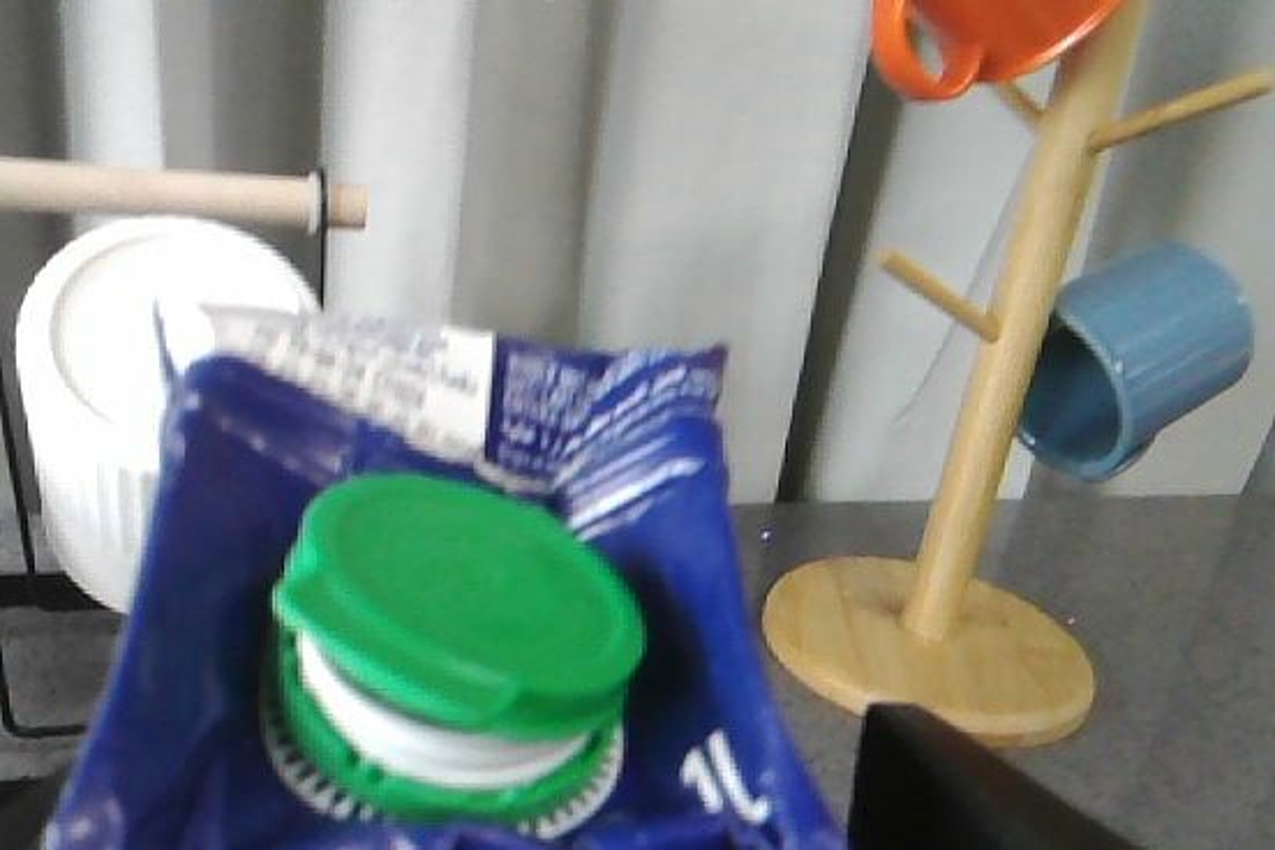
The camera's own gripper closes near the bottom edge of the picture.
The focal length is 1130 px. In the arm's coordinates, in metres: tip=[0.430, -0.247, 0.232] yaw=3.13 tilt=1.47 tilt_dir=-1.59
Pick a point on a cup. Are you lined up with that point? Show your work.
Cup: at (1149, 336)
Going straight down, the gripper lands at: (530, 831)
Offset right in the image: about 0.228 m
Offset up in the image: about 0.310 m
Image right, in the arm's axes = (cos(yaw), sin(yaw)) = (cos(3.13), sin(3.13)) = (-1.000, 0.012)
Image up, in the arm's axes = (-sin(yaw), cos(yaw)) = (-0.012, -1.000)
Move = offset right * image right + offset up * image up = 0.228 * (-1.000, 0.012) + 0.310 * (-0.012, -1.000) = (-0.232, -0.307) m
Goal = tip + move = (0.430, -0.247) + (-0.232, -0.307) = (0.198, -0.554) m
Length of the move = sqrt((-0.232)^2 + (-0.307)^2) = 0.385 m
Lined up (within 0.02 m)? 0.385 >= 0.02, so no
